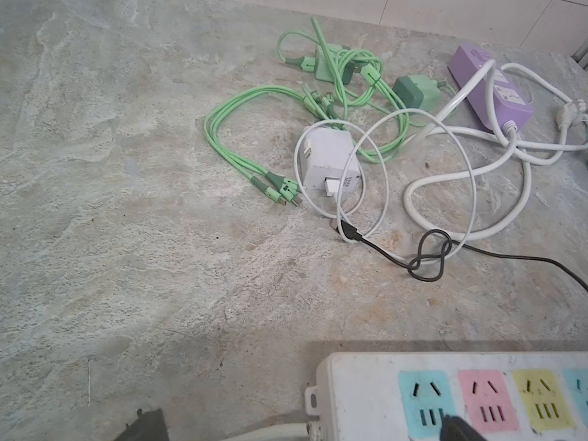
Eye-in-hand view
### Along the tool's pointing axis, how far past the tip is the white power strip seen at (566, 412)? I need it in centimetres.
7.9 centimetres forward.

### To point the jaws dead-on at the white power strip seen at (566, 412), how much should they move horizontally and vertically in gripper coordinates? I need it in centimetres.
It's 17.5 centimetres to the right and 10.0 centimetres down.

